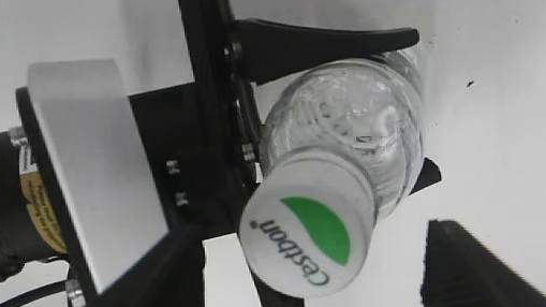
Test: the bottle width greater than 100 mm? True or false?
False

